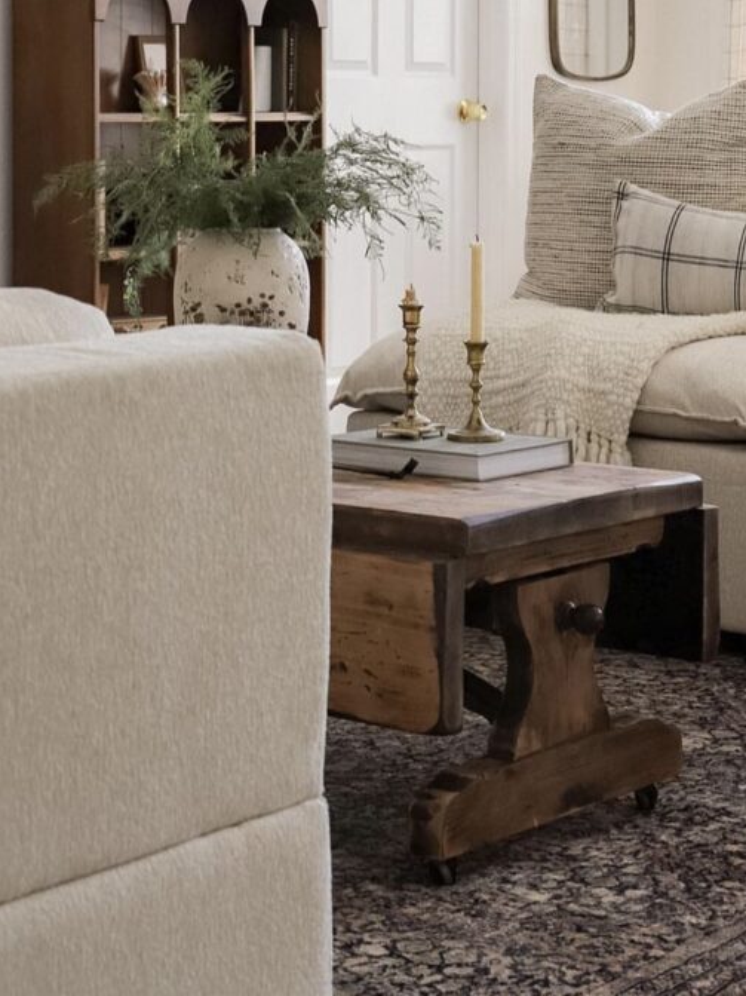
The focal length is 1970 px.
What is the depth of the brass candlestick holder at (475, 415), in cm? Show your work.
Edges: (472, 339), (477, 444)
True size ≈ 14.9 cm
Apparent size = √((477 - 472)² + (444 - 339)²) = 105 px
Distance from the camera = focal length · true size / apparent size = 1970 · 14.9 / 105 = 279.6 cm
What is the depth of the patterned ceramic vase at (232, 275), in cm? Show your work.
Edges: (173, 281), (309, 281)
True size ≈ 19.9 cm
Apparent size = 309 - 173 = 136 px
Distance from the camera = focal length · true size / apparent size = 1970 · 19.9 / 136 = 288.3 cm
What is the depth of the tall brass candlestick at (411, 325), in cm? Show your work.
Edges: (413, 288), (389, 439)
True size ≈ 22.1 cm
Apparent size = √((413 - 389)² + (439 - 288)²) = 153 px
Distance from the camera = focal length · true size / apparent size = 1970 · 22.1 / 153 = 284.6 cm
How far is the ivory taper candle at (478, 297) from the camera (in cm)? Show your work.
Edges: (476, 239), (476, 343)
True size ≈ 14.4 cm
Apparent size = 343 - 239 = 104 px
Distance from the camera = focal length · true size / apparent size = 1970 · 14.4 / 104 = 272.8 cm
